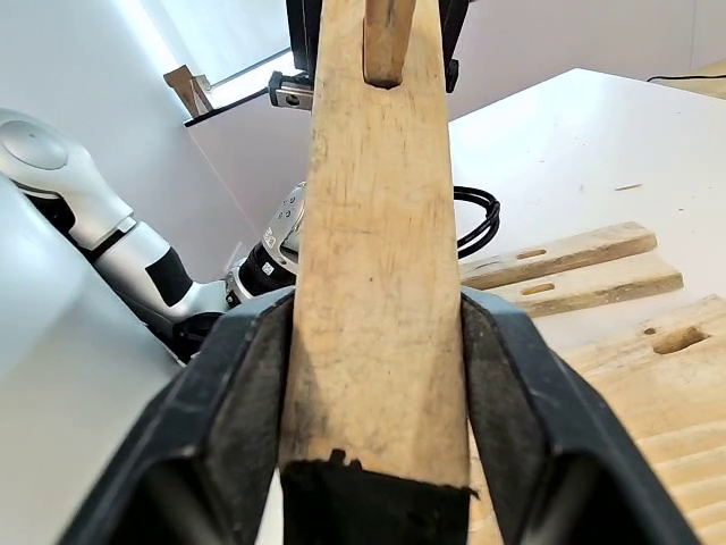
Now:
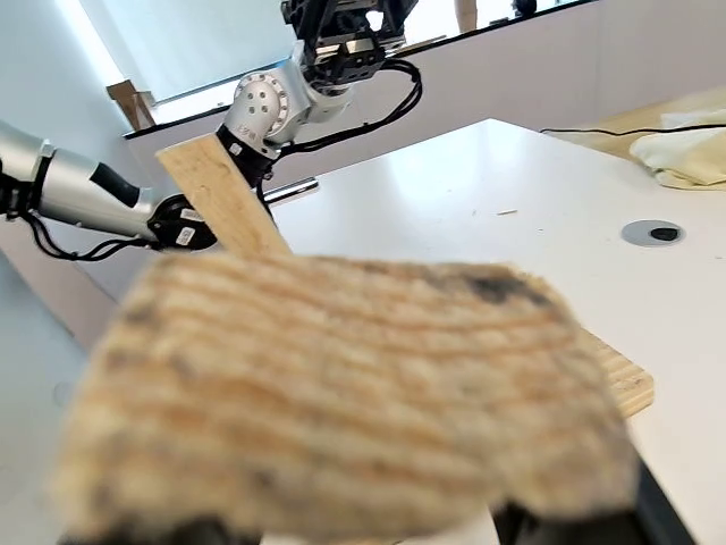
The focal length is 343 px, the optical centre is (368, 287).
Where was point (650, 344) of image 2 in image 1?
out of view
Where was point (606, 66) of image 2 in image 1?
[702, 0]
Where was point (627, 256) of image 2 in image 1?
out of view
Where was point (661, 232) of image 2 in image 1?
out of view
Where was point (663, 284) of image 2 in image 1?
out of view
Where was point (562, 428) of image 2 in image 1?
moved
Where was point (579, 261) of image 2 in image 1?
out of view
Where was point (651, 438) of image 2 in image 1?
out of view
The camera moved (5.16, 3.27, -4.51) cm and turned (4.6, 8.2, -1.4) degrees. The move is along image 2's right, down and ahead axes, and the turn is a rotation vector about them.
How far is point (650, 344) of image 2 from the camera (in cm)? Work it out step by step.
Match in image 1: out of view, so can't triangulate
Depth by eye ≈ 28.1 cm
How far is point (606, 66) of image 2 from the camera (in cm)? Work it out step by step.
Match in image 1: (702, 0)
Lens distortion: too large to triangulate
Depth by eye ≈ 165.6 cm
